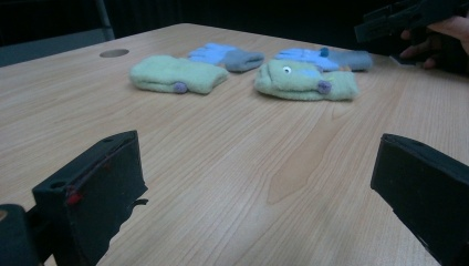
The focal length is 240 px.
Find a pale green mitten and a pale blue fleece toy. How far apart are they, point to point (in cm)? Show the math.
Pale green mitten: at (163, 74), depth ≈ 29.2 cm
Pale blue fleece toy: at (333, 60), depth ≈ 34.5 cm
Difference across the image ≈ 23.2 cm
Depth difference = 34.5 - 29.2 = 5.3 cm
Distance = sqrt(difference across the image^2 + depth difference^2) = sqrt(23.2^2 + 5.3^2) = 23.8 cm
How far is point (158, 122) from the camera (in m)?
0.240
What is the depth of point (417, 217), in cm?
7.4
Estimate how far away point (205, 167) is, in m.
0.186
